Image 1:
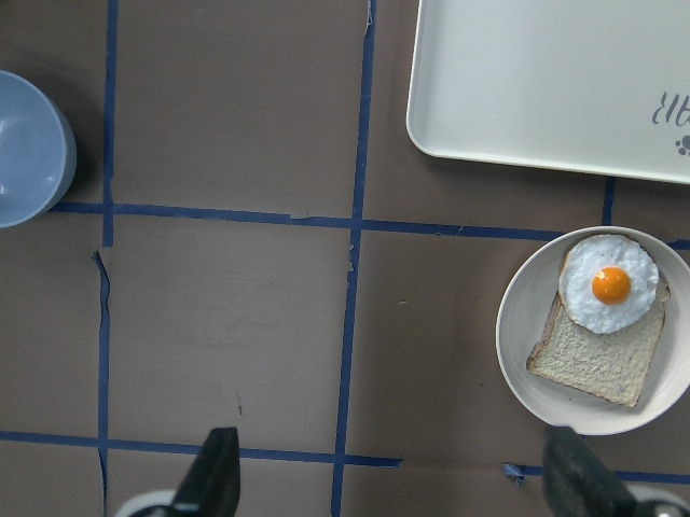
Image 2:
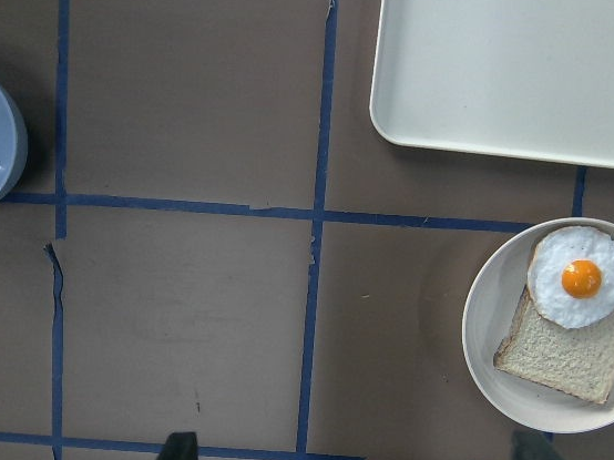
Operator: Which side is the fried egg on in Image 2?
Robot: Right
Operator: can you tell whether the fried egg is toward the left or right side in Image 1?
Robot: Right
